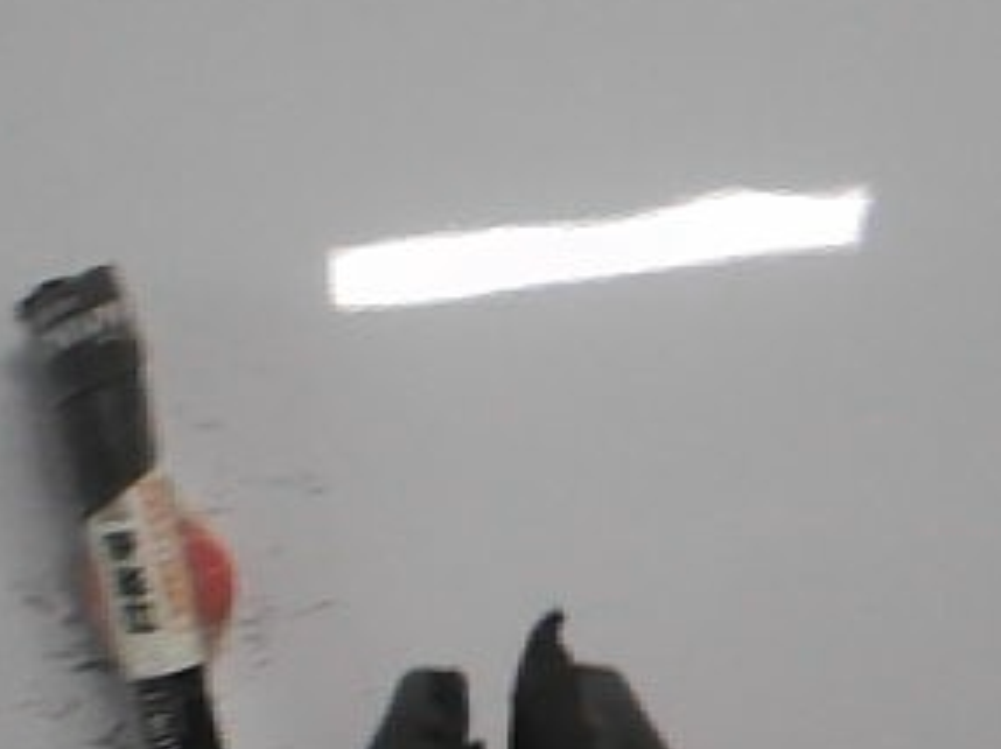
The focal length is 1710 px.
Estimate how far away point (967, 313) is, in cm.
38.4
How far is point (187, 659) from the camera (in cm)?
33.3
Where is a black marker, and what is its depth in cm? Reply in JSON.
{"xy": [78, 320], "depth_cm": 32.8}
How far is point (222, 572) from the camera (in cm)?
35.0
